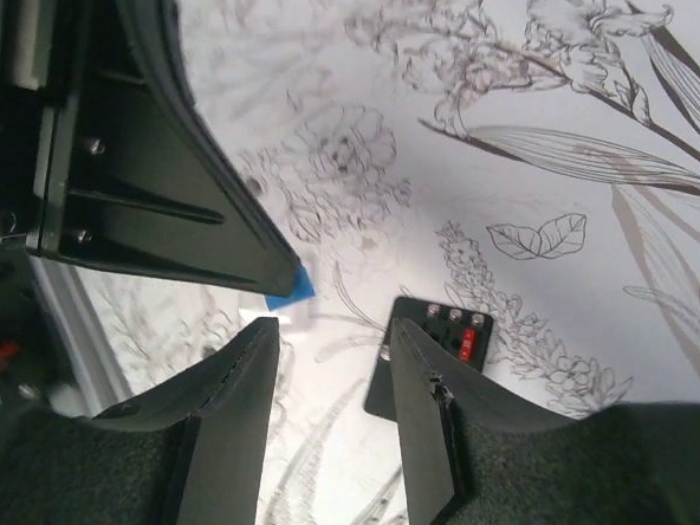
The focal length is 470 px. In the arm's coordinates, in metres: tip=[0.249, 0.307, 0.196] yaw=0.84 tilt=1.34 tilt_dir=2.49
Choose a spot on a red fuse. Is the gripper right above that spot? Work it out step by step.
Red fuse: at (470, 335)
Spot straight below the gripper: (422, 415)
Offset right in the image ≈ 0.038 m
Offset up in the image ≈ 0.042 m
Image right, in the arm's axes = (cos(yaw), sin(yaw)) = (cos(0.84), sin(0.84)) = (0.667, 0.745)
Image up, in the arm's axes = (-sin(yaw), cos(yaw)) = (-0.745, 0.667)
Move = offset right · image right + offset up · image up = 0.038 · (0.667, 0.745) + 0.042 · (-0.745, 0.667) = (-0.006, 0.056) m
Target = tip + move = (0.249, 0.307) + (-0.006, 0.056) = (0.243, 0.363) m
Length of the move = √((-0.006)² + 0.056²) = 0.056 m
Lined up (within 0.02 m)? 0.056 ≥ 0.02, so no
